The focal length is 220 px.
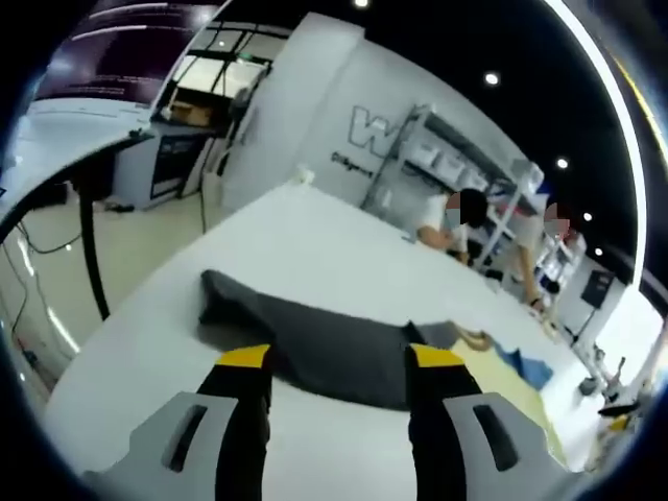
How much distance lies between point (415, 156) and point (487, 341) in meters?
2.022

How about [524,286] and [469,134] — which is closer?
[524,286]

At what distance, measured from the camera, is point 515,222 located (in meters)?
2.165

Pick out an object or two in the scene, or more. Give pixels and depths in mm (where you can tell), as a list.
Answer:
- black cable (51, 252)
- grey sleeve (325, 344): 212 mm
- blue sleeve (533, 367)

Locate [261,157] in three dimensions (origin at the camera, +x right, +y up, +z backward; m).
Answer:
(-0.837, 1.013, -2.142)

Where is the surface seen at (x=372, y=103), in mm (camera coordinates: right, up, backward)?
(393, 1753, -2208)

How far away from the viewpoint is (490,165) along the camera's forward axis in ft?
7.025

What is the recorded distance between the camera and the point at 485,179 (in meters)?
2.584

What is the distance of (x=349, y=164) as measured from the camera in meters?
2.516

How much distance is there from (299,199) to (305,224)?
0.206m

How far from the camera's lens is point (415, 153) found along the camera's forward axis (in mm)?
1970

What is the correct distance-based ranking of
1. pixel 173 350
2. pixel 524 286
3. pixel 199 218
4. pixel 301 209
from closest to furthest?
pixel 173 350
pixel 301 209
pixel 524 286
pixel 199 218

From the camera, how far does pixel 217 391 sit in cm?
6.2

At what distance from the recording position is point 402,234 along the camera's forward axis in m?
0.944

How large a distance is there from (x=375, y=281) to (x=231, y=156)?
234.9 cm

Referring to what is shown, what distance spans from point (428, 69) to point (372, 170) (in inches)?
65.32

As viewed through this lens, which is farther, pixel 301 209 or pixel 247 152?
pixel 247 152

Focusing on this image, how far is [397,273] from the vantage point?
0.501 meters
